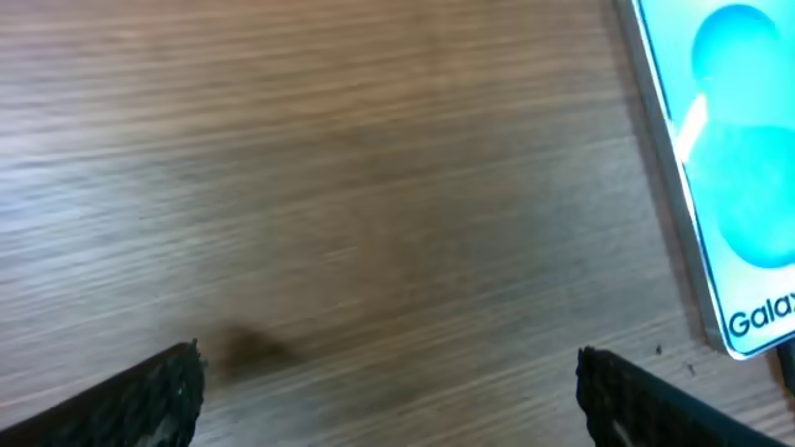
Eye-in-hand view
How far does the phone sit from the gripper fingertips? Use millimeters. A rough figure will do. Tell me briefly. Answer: 150 mm, roughly.
